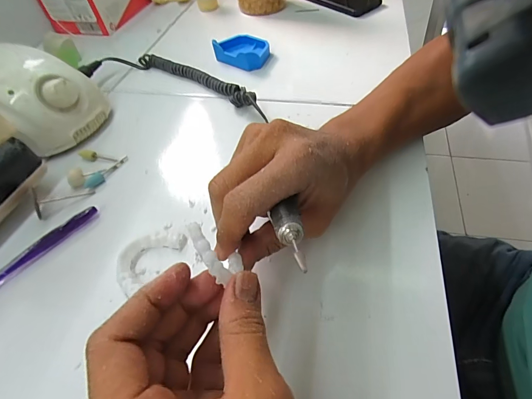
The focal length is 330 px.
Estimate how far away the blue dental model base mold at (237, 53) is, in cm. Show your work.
Endpoints: (211, 41), (269, 58)
Actual size ≈ 8.7 cm
Apparent size = √((269 - 211)² + (58 - 41)²) = 60 px
Depth = focal length · actual size / apparent size = 330 · 8.7 / 60 = 47.8 cm
